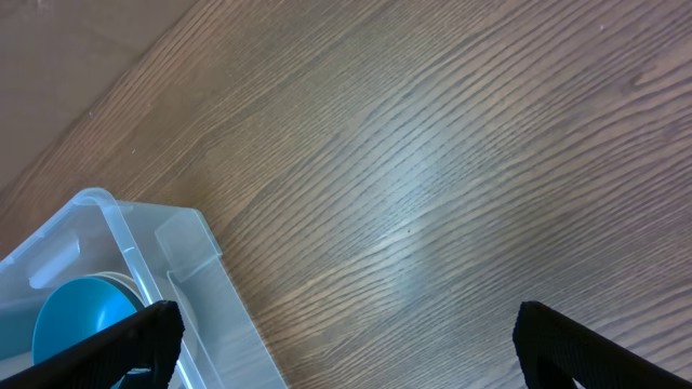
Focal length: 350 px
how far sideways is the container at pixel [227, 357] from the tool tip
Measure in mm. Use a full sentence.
The left/right displacement of the container at pixel [227, 357] relative to the tool tip is 141 millimetres to the left.

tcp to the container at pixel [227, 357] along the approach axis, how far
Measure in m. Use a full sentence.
Along the tool axis, the container at pixel [227, 357] sits beyond the tool tip by 0.228 metres.

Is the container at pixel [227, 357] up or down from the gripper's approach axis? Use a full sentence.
For pointing at the container at pixel [227, 357], the required vertical shift in the gripper's frame is down.

